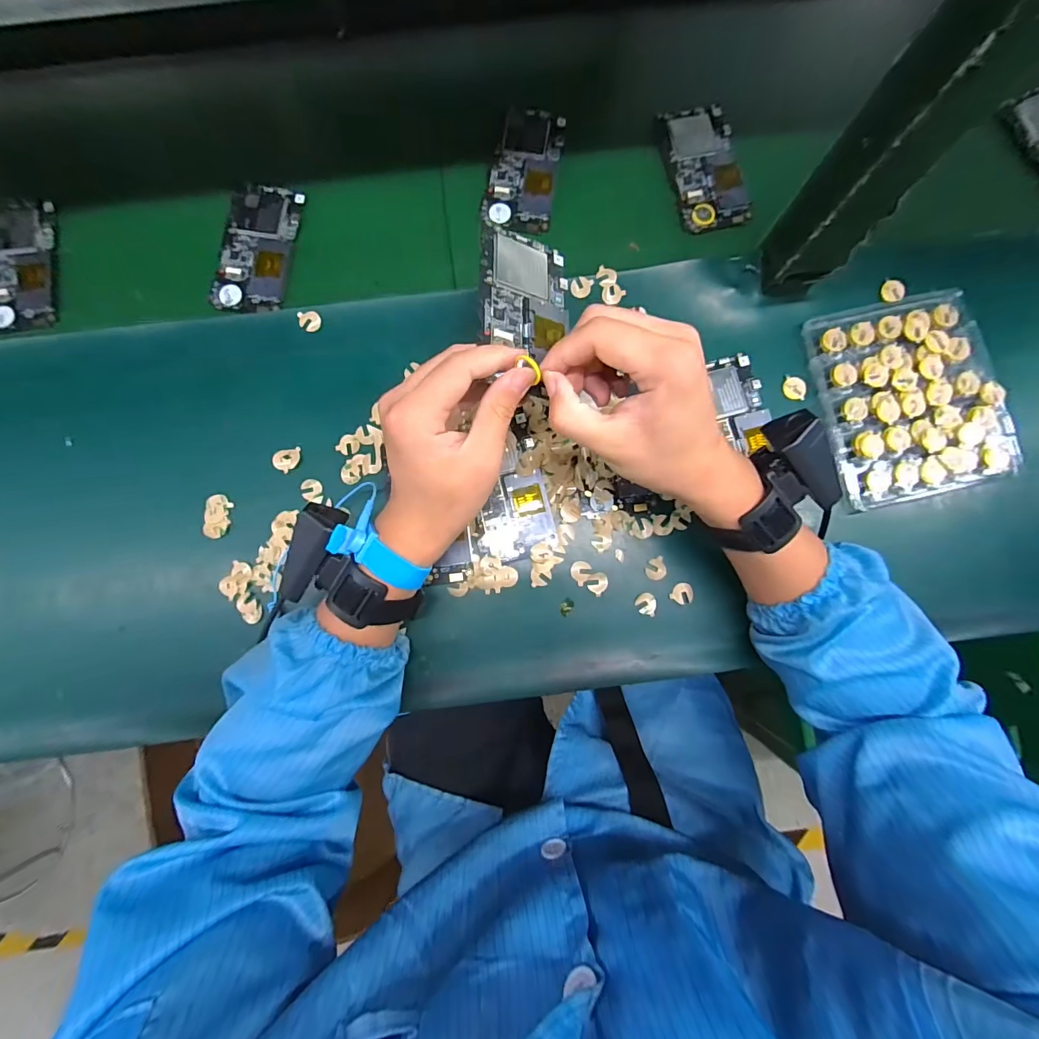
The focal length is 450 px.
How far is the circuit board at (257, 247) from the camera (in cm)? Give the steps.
Opposite edges: (271, 186), (242, 312)
Physical span ≈ 12.0 cm
Span in the image = √((271 − 242)² + (312 − 186)²) = 129 px
Distance from the camera = focal length × physical span / span in the image = 450 × 12.0 / 129 = 41.9 cm
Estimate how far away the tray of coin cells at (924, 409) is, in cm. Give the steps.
Opposite edges: (885, 282), (947, 493)
Physical span ≈ 19.0 cm
Span in the image = √((947 − 885)² + (493 − 282)²) = 220 px
Distance from the camera = focal length × physical span / span in the image = 450 × 19.0 / 220 = 38.9 cm
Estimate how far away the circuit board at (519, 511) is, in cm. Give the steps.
Opposite edges: (512, 471), (512, 562)
Physical span ≈ 7.6 cm
Span in the image = 562 − 471 = 91 px
Distance from the camera = focal length × physical span / span in the image = 450 × 7.6 / 91 = 37.6 cm
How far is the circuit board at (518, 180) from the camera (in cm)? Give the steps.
Opposite edges: (536, 109), (514, 231)
Physical span ≈ 11.7 cm
Span in the image = √((536 − 514)² + (231 − 109)²) = 124 px
Distance from the camera = focal length × physical span / span in the image = 450 × 11.7 / 124 = 42.5 cm
